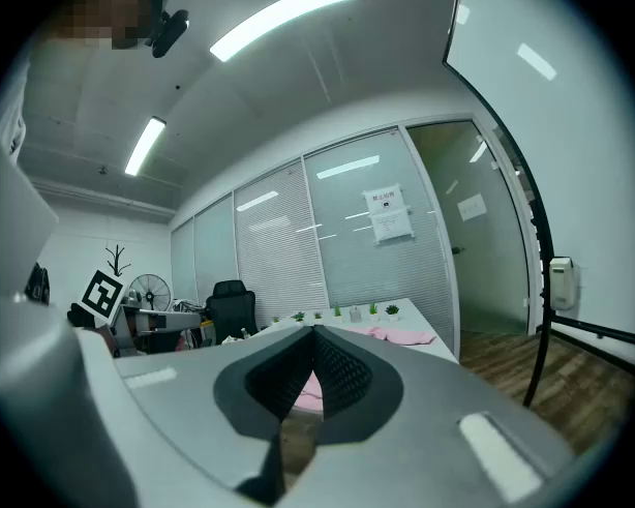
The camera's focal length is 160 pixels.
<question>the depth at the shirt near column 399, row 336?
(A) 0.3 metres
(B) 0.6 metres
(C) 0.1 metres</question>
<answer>B</answer>
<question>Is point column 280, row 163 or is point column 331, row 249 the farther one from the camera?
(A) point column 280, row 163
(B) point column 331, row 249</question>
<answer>A</answer>
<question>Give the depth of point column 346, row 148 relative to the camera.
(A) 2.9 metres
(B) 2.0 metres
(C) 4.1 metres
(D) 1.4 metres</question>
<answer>D</answer>
